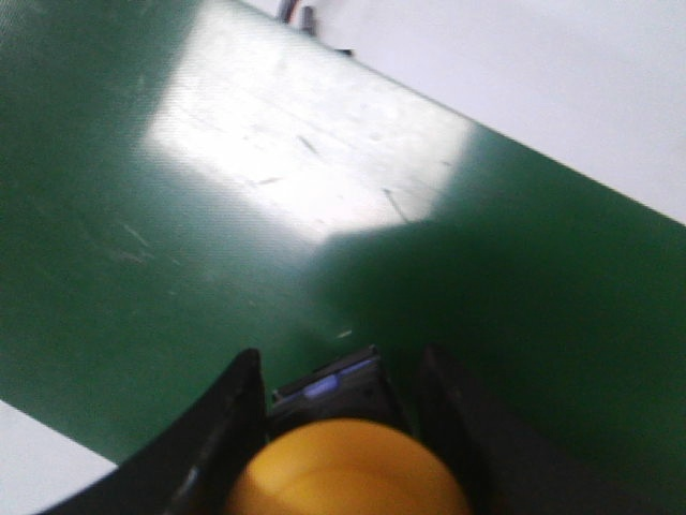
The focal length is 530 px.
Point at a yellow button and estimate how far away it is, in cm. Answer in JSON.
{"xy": [341, 466], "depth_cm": 8.0}
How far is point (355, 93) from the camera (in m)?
0.162
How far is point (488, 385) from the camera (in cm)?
16.1
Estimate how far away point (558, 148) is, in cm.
22.6
